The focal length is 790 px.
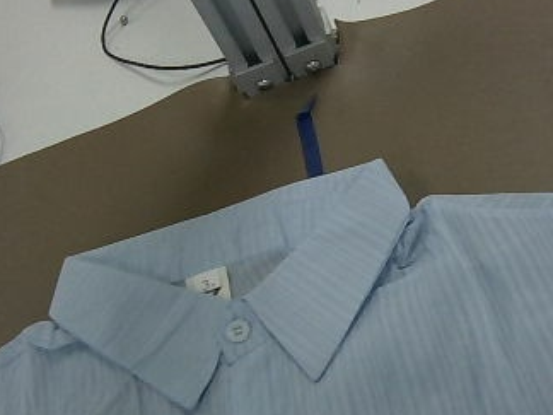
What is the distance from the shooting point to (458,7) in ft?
1.601

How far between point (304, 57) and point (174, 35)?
0.302 meters

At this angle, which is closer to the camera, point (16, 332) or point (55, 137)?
point (16, 332)

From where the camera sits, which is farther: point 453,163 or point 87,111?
point 87,111

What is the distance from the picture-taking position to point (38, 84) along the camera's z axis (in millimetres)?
784

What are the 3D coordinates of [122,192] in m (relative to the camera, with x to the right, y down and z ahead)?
(-0.099, -0.010, 0.507)

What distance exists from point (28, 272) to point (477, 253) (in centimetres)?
27.8

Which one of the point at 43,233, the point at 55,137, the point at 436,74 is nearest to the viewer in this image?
the point at 436,74

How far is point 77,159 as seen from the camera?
0.539 m

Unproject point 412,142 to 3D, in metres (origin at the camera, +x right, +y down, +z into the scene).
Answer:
(0.077, -0.037, 0.444)

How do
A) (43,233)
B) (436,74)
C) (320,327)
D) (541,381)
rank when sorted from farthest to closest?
1. (43,233)
2. (436,74)
3. (320,327)
4. (541,381)

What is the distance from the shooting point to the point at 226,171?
48.3cm

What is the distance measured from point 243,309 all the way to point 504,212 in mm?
145

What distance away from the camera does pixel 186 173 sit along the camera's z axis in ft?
1.623

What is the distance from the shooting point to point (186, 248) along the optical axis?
1.512ft

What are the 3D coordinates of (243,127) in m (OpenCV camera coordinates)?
(-0.021, -0.051, 0.497)

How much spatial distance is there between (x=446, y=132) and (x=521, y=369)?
145 millimetres

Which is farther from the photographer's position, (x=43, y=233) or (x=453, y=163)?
(x=43, y=233)

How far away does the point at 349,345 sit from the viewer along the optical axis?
38.9 cm

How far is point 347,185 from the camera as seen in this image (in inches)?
17.35

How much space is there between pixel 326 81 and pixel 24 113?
38.9 centimetres

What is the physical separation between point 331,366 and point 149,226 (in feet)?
0.513

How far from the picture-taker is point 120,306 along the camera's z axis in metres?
0.451
